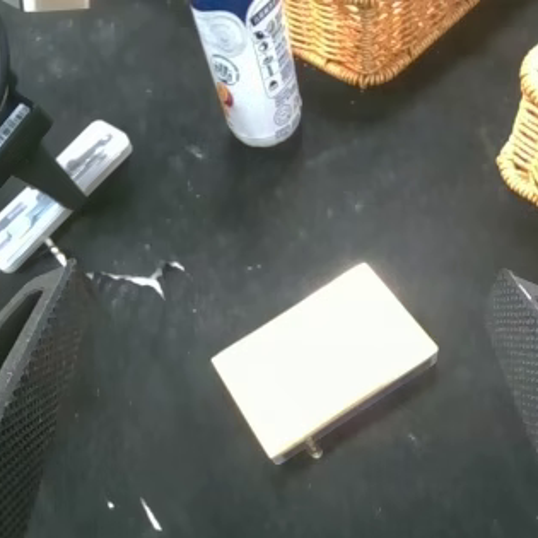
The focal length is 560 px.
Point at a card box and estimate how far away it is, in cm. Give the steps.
Pixel: (325, 359)
Endpoints: (247, 419), (409, 314)
Span in the image = sqrt((409 - 247)^2 + (419 - 314)^2) = 193 px
Real span ≈ 9.6 cm
Depth = focal length * real span / span in the image = 560 * 9.6 / 193 = 27.9 cm
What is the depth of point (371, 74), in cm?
36.5
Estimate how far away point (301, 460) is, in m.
0.275
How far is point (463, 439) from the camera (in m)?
0.261
